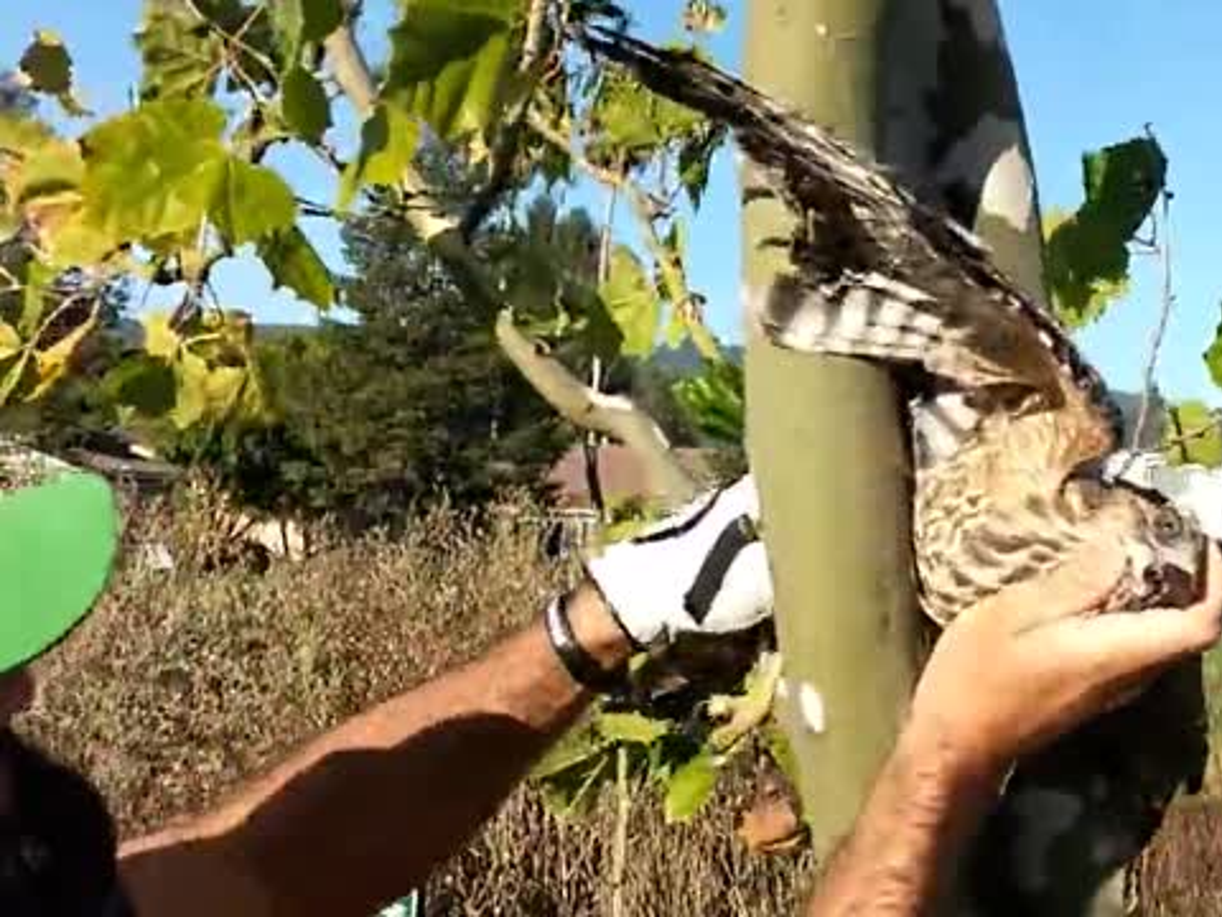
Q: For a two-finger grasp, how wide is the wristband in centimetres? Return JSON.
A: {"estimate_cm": 2}
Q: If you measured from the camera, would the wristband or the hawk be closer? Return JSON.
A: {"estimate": "hawk"}
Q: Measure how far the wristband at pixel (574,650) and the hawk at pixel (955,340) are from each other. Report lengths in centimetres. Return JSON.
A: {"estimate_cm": 73}
